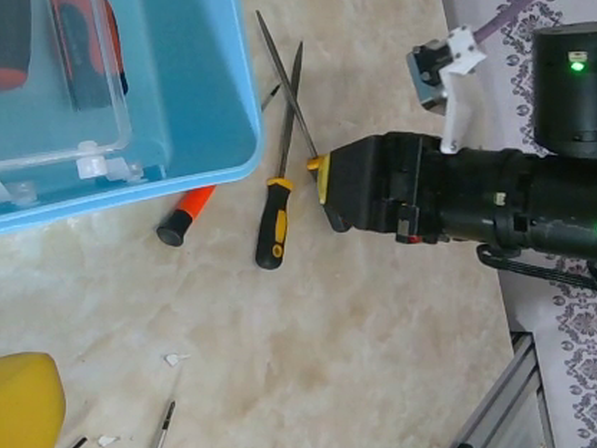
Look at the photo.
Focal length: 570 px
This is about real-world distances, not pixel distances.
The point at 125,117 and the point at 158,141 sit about 2.7 cm from each other.
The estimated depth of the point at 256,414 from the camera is 36.7 cm.
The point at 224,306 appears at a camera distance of 35.3 cm.
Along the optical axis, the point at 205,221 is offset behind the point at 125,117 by 4.7 cm.
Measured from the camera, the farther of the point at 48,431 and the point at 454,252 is the point at 454,252.
